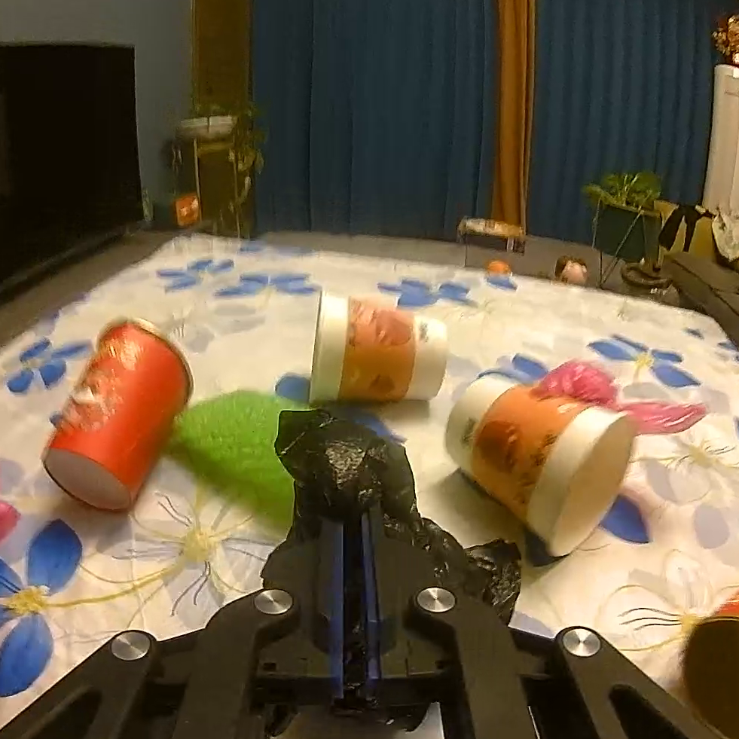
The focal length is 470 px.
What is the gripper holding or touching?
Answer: A black plastic bag
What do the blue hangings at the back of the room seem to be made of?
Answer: They seem to be made of fabric.
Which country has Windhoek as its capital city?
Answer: Windhoek is the capital city of Namibia.
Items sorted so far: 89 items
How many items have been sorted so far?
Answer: So far, 89 items have been sorted.
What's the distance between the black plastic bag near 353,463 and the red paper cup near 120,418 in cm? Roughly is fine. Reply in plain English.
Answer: The Euclidean distance from the black plastic bag near 353,463 to the red paper cup near 120,418 measures 15 cm.
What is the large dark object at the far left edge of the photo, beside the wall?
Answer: A television screen
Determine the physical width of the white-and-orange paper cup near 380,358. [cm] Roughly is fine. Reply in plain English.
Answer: The span of the white-and-orange paper cup near 380,358 from edge to edge is 8 cm.
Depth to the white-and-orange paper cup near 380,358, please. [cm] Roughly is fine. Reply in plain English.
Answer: The range from the camera to the white-and-orange paper cup near 380,358 is 28 cm.
